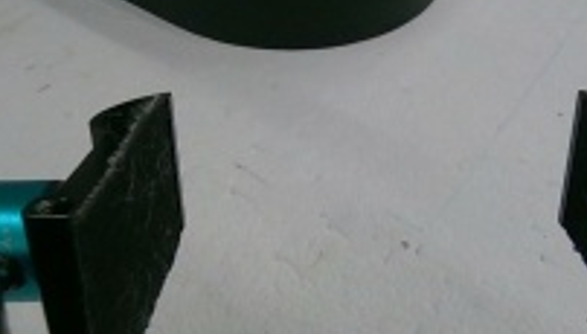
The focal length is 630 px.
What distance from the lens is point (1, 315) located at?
0.066 metres

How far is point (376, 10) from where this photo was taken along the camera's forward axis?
0.253m

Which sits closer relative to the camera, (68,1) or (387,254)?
(387,254)

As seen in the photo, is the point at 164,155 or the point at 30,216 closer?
the point at 30,216

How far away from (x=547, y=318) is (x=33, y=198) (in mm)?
142

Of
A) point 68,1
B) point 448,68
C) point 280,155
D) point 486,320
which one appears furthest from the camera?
point 68,1

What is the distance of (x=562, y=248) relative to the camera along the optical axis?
0.620 feet

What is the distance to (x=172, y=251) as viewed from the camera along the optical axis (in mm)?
113

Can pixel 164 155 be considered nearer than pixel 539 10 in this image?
Yes

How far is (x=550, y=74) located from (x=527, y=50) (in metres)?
0.017

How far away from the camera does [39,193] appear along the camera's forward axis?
0.088 m

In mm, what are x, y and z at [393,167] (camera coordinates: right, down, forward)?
(34, 0, 212)

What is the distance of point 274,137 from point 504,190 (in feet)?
0.261

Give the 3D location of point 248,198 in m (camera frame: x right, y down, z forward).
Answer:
(-0.014, 0.010, 0.202)

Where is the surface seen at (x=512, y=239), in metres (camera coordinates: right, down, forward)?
(0.068, 0.022, 0.191)

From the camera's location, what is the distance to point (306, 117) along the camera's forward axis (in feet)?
0.750

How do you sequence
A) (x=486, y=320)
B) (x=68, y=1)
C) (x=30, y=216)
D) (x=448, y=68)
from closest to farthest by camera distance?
1. (x=30, y=216)
2. (x=486, y=320)
3. (x=448, y=68)
4. (x=68, y=1)

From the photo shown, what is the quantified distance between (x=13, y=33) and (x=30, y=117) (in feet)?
0.182

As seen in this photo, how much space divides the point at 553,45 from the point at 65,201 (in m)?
0.236

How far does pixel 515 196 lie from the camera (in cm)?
20.4

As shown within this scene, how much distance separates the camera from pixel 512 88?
0.242 m

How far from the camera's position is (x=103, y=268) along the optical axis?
81 mm

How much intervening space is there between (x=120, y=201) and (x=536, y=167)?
16.5cm
